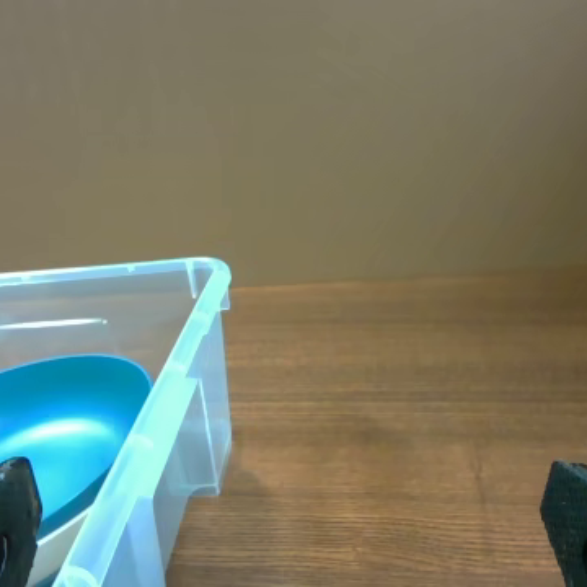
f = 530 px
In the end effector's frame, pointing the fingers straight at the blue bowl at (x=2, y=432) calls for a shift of 215 mm left and 173 mm down.
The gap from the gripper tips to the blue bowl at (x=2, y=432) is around 355 mm.
